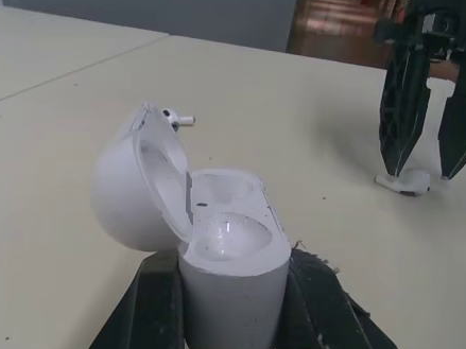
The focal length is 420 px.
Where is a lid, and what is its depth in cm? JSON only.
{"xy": [141, 182], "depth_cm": 7.4}
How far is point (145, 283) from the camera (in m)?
0.073
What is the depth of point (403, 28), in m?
0.230
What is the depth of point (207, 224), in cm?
8.0
